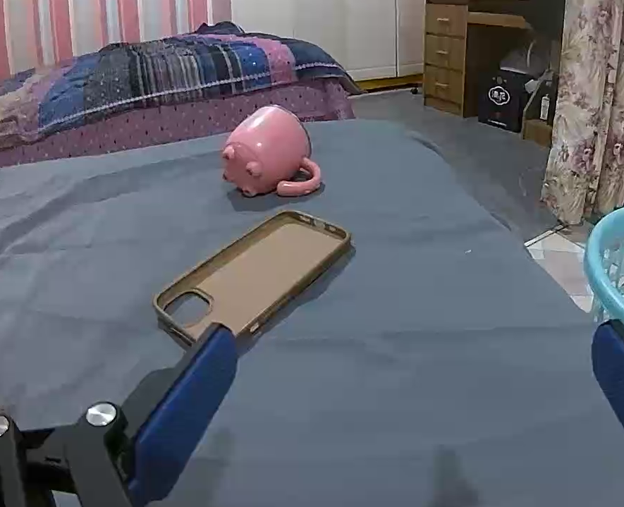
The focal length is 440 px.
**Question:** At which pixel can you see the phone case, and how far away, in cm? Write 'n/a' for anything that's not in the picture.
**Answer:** [253, 276], 31.2 cm

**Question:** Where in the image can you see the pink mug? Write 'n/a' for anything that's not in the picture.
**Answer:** [268, 159]

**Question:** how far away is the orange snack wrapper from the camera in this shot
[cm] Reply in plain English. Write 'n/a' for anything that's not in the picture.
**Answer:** n/a

